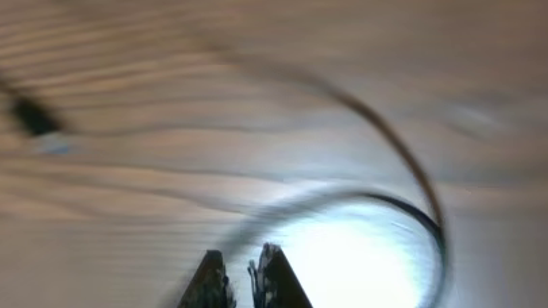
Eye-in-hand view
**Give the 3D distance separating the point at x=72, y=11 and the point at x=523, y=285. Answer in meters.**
0.257m

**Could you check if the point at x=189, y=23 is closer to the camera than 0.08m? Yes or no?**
no

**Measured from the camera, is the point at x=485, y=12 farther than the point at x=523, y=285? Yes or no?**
no

